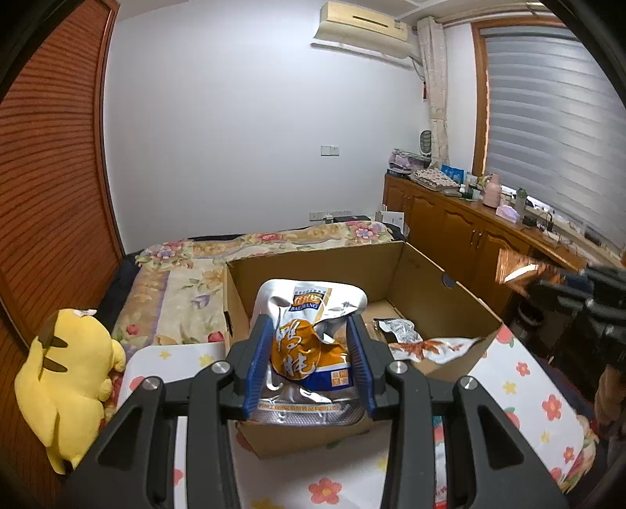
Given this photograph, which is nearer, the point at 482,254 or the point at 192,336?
the point at 192,336

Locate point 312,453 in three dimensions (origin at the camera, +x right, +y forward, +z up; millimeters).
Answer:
(2, 203, -216)

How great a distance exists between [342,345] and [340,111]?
2120mm

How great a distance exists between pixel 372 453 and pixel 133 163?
7.166ft

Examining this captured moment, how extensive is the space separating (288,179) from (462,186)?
4.676 feet

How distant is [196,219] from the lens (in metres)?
1.861

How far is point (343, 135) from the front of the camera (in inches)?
74.20

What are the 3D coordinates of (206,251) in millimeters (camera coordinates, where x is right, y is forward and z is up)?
(-534, 1151, 40)

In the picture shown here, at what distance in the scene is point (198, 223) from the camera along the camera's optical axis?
6.175 feet

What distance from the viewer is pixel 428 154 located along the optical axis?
1.969 m

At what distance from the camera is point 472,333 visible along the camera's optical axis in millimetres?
260

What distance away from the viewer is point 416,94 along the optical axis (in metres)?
1.812

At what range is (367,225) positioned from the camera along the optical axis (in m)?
1.447

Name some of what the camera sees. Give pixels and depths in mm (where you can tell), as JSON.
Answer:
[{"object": "open cardboard box", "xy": [313, 266], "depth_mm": 367}, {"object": "silver packet", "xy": [399, 329], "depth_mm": 345}, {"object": "yellow plush toy", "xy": [67, 376]}, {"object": "floral bed", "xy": [188, 274], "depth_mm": 955}]

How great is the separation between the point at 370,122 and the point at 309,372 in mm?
2260

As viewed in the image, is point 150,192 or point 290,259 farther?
point 150,192

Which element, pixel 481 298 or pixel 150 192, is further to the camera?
pixel 150 192

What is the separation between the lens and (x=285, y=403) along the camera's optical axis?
92mm
